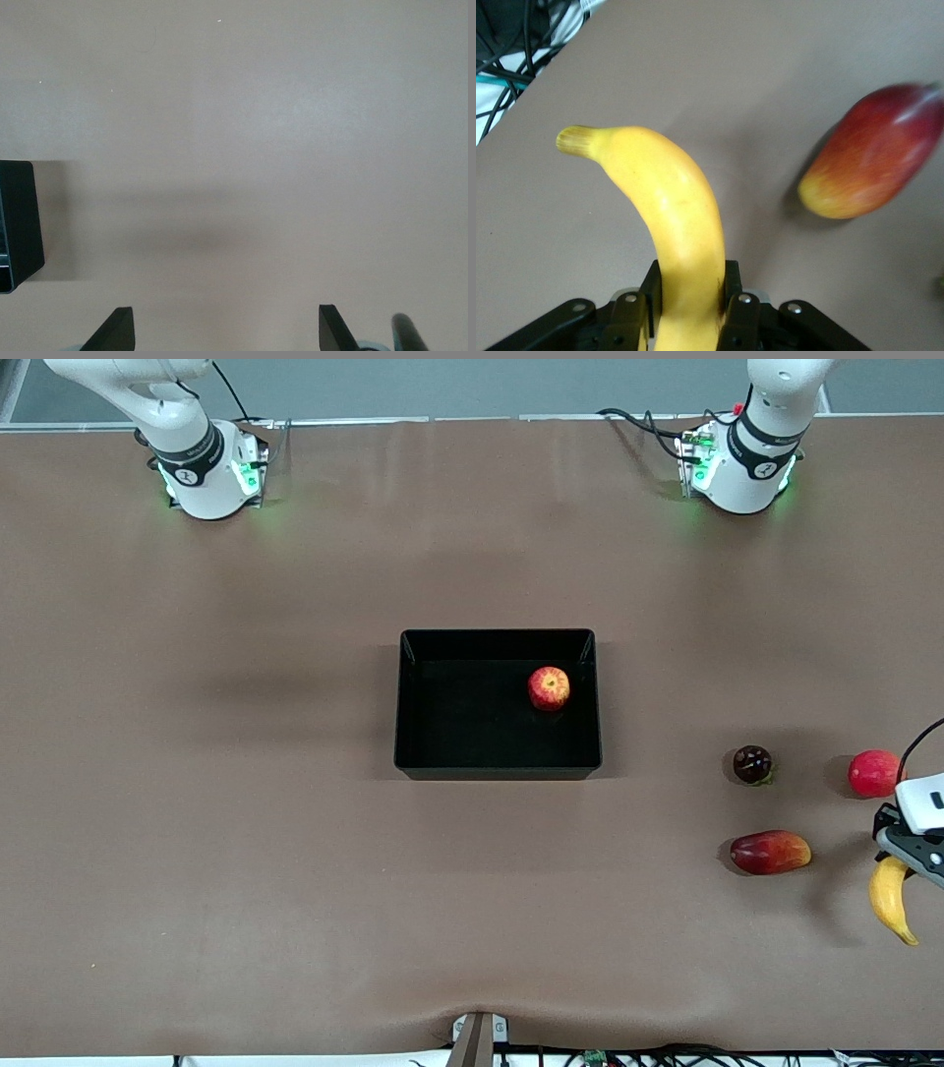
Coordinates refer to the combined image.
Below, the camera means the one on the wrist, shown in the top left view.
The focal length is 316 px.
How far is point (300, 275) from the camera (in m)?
0.647
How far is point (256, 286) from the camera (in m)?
0.653
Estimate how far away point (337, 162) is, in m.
0.609
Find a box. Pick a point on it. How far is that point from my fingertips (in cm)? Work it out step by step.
Where the fingertips would meet: at (226, 310), depth ≈ 16.4 cm
Box: at (10, 235), depth ≈ 53.4 cm
Forward = object depth − fingertip depth = 53.4 − 16.4 = 37.0 cm
Right of the fingertips ≈ -39.5 cm
Down from the fingertips ≈ 0.9 cm
Straight-line distance = √(forward² + right² + down²) = √(37.0² + (-39.5)² + 0.9²) = 54.1 cm
